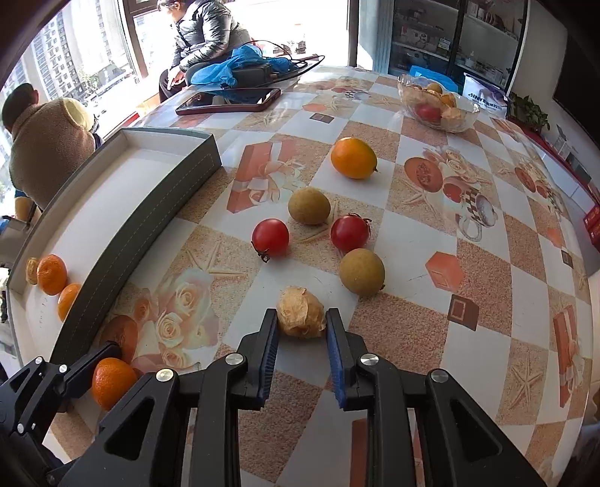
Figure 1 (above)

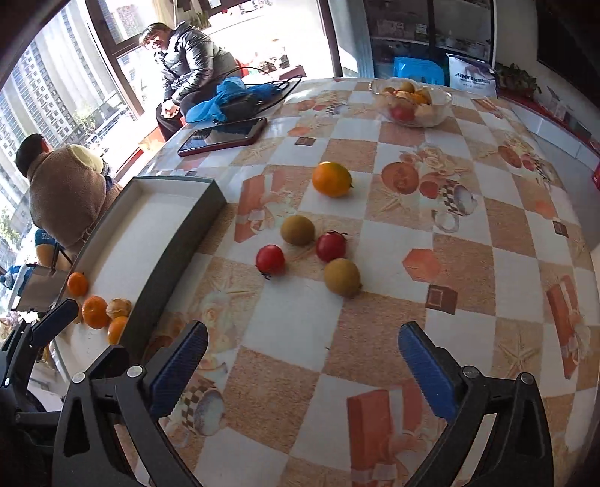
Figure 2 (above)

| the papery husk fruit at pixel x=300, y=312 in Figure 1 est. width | 2.3 cm |
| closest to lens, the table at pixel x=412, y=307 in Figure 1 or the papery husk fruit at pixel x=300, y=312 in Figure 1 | the papery husk fruit |
